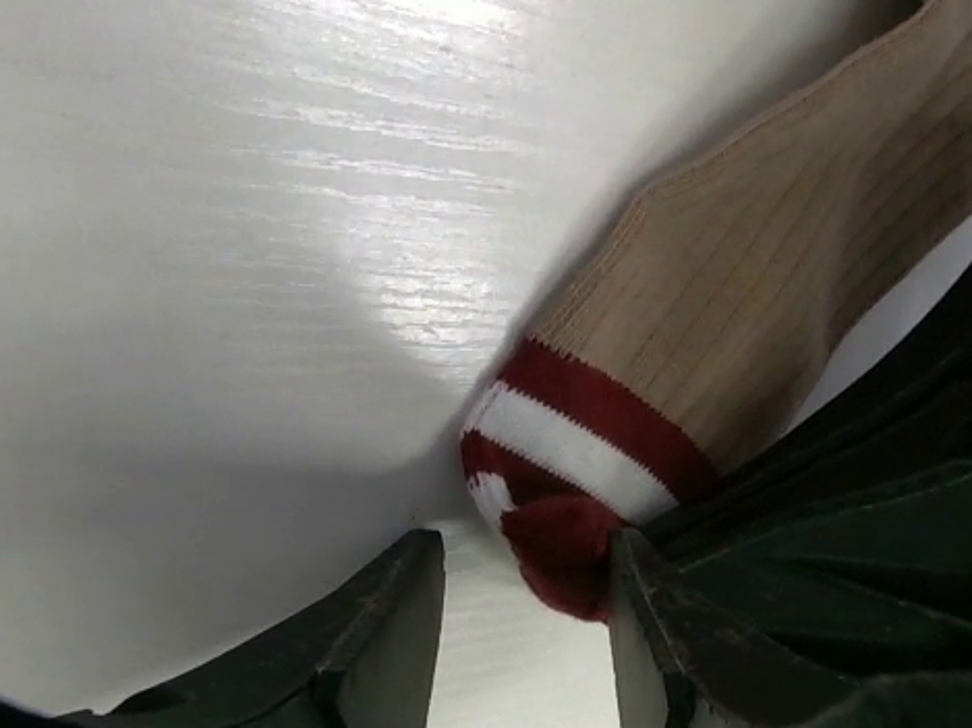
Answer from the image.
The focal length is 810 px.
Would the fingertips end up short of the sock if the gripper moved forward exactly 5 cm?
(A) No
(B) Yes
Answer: A
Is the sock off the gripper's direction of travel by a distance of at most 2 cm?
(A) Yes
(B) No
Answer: B
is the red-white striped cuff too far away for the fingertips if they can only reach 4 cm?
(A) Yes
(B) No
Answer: B
